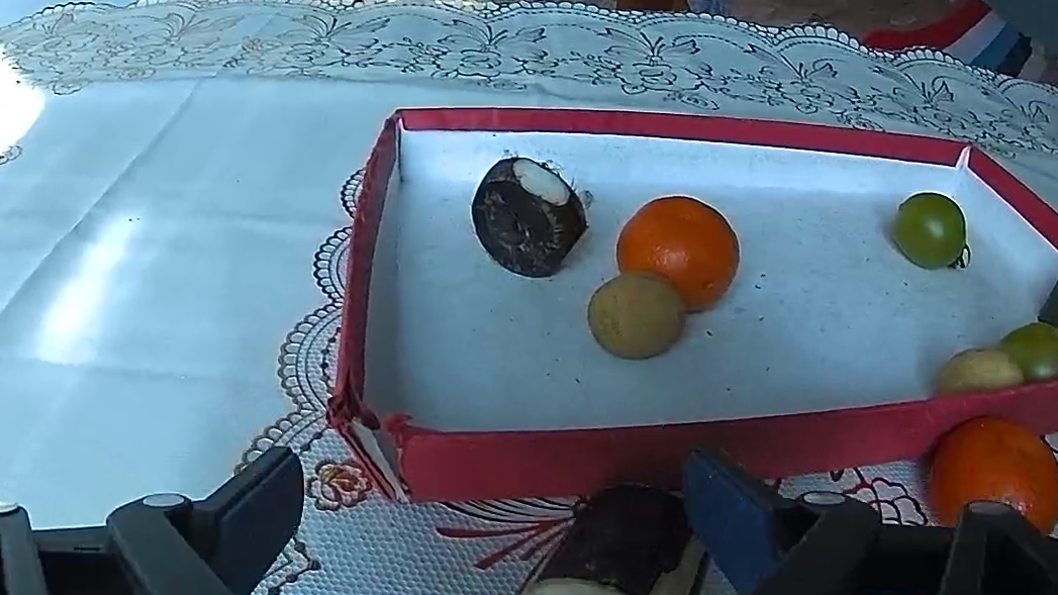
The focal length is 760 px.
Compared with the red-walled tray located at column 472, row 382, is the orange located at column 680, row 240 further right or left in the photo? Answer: right
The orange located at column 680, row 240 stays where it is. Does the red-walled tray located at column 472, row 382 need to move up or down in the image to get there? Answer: up
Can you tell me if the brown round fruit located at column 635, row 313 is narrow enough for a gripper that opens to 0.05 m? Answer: yes
